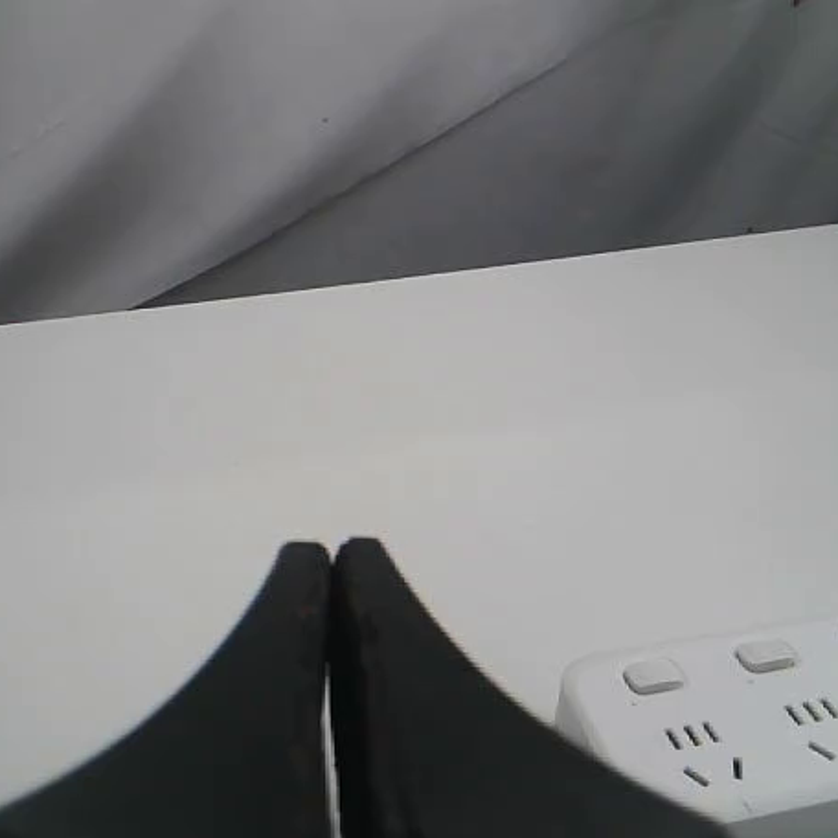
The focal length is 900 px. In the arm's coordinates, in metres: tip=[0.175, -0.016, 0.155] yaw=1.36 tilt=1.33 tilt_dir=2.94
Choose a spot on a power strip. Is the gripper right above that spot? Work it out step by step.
Power strip: at (772, 726)
Spot straight below the gripper: below the image
Offset right in the image ≈ 0.129 m
Offset up in the image ≈ 0.096 m
Image right, in the arm's axes = (cos(yaw), sin(yaw)) = (cos(1.36), sin(1.36)) = (0.209, 0.978)
Image up, in the arm's axes = (-sin(yaw), cos(yaw)) = (-0.978, 0.209)
Move = offset right × image right + offset up × image up = 0.129 × (0.209, 0.978) + 0.096 × (-0.978, 0.209) = (-0.067, 0.146) m
Target = tip + move = (0.175, -0.016) + (-0.067, 0.146) = (0.108, 0.130) m
Length of the move = √((-0.067)² + 0.146²) = 0.161 m
Lined up (within 0.02 m)? 0.161 ≥ 0.02, so no
